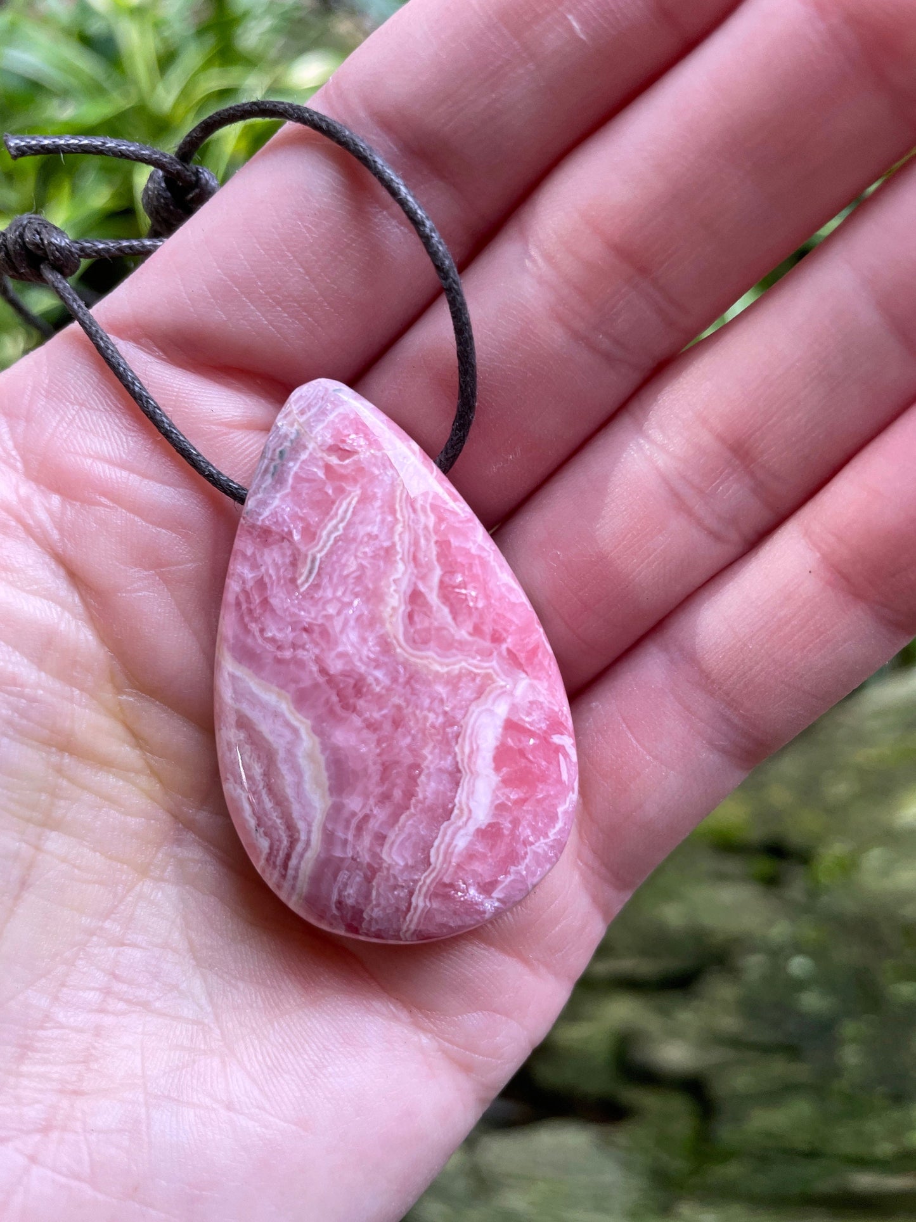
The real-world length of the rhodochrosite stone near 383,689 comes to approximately 4.7 cm.
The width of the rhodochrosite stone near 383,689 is 2.8 cm.
